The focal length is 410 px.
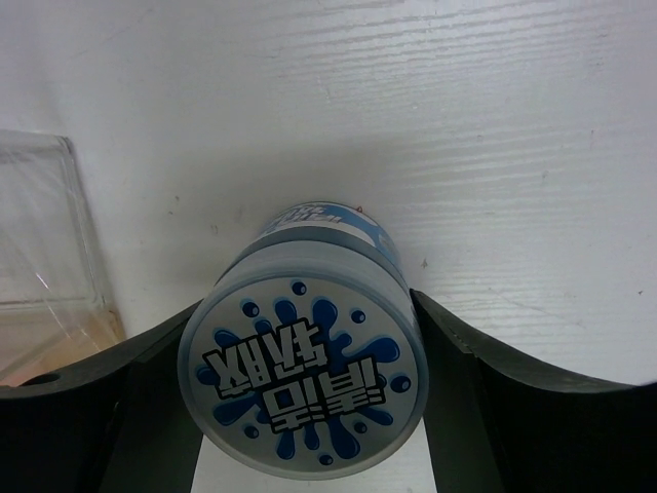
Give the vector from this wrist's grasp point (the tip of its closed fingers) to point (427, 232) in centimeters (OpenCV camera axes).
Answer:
(4.3, -2.6, 0.9)

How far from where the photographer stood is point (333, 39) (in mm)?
139

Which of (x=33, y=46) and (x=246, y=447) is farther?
(x=33, y=46)

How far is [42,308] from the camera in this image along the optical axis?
0.576ft

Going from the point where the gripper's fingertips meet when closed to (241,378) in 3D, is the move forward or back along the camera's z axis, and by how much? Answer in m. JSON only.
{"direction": "back", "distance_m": 0.050}

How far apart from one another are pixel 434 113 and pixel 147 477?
0.448 ft

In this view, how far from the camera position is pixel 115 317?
178 millimetres

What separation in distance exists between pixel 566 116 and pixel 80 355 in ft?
0.726

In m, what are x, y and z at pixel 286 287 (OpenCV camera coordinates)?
(-0.010, 0.008, 0.091)

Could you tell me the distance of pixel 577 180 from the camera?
0.149 meters

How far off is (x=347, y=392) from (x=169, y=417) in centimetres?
4.3

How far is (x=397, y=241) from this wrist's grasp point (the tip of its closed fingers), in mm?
40

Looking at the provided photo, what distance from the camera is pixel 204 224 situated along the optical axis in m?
0.162

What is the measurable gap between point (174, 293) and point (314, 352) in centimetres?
10.0

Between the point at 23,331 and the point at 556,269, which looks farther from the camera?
the point at 23,331

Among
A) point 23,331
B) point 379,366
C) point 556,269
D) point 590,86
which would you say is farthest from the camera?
point 23,331

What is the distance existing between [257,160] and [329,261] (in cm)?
7.6

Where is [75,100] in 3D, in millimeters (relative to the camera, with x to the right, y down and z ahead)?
(-95, -56, 150)

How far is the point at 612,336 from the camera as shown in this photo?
16.7 cm

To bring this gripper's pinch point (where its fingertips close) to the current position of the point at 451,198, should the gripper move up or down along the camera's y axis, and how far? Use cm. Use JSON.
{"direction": "up", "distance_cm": 3.8}

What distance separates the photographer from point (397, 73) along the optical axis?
0.141 metres

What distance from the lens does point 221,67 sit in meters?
0.144

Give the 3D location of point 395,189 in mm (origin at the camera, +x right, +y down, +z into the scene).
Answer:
(25, -23, 154)

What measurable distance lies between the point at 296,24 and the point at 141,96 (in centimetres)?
6.3

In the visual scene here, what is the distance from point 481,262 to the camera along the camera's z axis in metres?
0.161

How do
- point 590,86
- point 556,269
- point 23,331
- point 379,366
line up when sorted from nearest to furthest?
1. point 379,366
2. point 590,86
3. point 556,269
4. point 23,331

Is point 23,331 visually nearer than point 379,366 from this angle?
No
